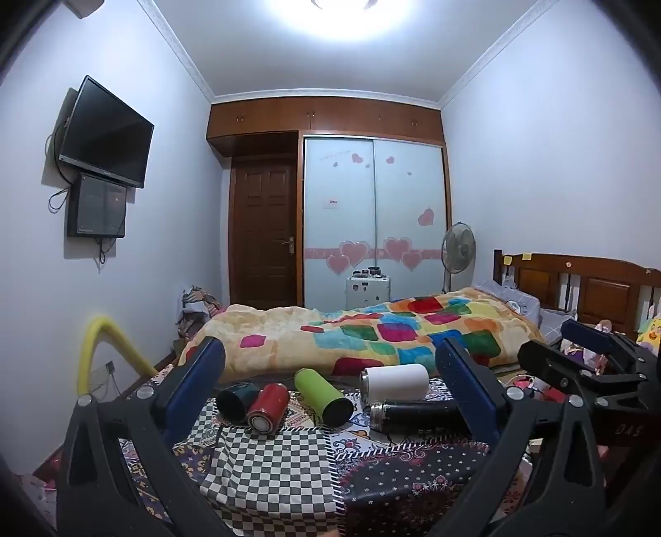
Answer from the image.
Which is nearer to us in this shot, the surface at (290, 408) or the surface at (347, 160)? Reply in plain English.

Comparing how far the surface at (290, 408) and the surface at (347, 160) are from the camera, the nearer is the surface at (290, 408).

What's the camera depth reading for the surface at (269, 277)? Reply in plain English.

The surface at (269, 277) is at a depth of 2.99 meters.

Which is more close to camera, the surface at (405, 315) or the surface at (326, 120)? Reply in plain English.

The nearer to the camera, of the surface at (405, 315) and the surface at (326, 120), is the surface at (405, 315).

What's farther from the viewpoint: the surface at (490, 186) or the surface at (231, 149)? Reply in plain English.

Looking at the surface at (490, 186) and the surface at (231, 149), the one further back is the surface at (231, 149).

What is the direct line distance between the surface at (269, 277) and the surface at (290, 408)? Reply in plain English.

As the crow flies, the surface at (269, 277) to the surface at (290, 408) is 2.60 meters.

